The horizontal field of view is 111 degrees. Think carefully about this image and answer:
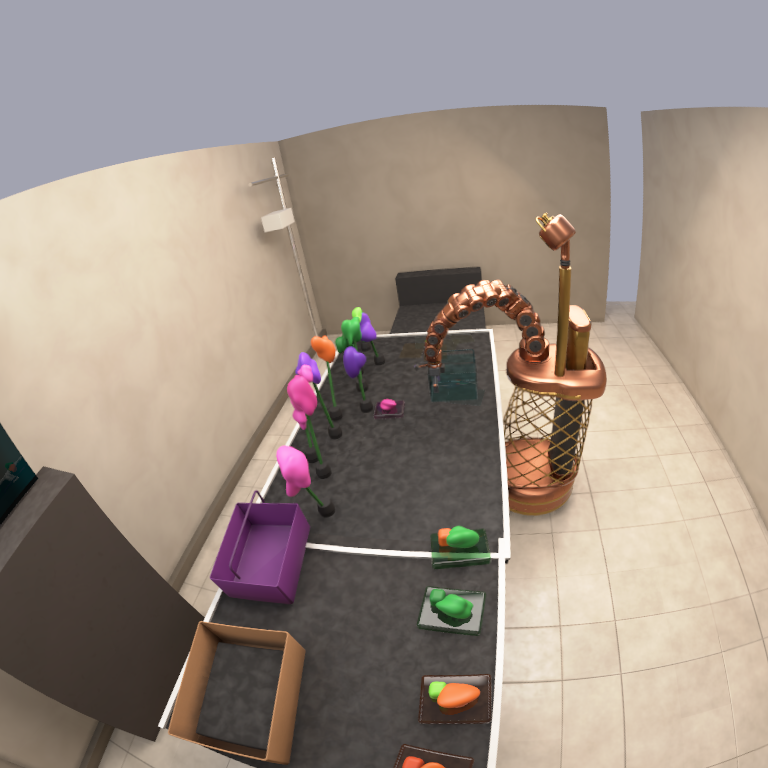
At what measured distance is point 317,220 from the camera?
4051mm

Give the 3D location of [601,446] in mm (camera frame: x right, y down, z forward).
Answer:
(1581, 454, 2566)

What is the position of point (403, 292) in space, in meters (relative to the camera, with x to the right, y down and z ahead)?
(0.207, -0.970, 4.129)

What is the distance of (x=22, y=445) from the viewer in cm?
123.0

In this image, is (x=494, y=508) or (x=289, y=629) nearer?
(x=289, y=629)

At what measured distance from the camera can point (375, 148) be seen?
3509mm

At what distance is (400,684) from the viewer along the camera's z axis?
3.185 feet

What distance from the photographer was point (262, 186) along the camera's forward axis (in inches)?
132.11

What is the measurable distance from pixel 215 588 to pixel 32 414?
4.871 feet

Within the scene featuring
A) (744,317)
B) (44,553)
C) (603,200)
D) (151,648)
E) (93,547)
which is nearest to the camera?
(44,553)

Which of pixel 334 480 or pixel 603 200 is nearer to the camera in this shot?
pixel 334 480

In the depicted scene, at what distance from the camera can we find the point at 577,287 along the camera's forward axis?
392.9 cm

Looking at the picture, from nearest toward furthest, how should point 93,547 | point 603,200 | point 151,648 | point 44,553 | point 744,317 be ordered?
point 44,553, point 93,547, point 151,648, point 744,317, point 603,200

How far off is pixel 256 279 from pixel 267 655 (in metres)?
3.022

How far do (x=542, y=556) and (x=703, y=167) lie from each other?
3.092m

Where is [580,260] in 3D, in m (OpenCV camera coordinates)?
(2.103, -1.322, 3.754)

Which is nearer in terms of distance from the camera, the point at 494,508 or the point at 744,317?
the point at 494,508

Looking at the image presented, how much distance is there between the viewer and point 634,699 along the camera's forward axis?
1.155m

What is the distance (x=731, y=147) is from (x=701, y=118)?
1.521ft

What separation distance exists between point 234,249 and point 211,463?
5.614ft

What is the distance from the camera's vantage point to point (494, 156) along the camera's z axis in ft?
10.986

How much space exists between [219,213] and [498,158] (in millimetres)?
2640

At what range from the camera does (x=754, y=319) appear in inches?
70.80
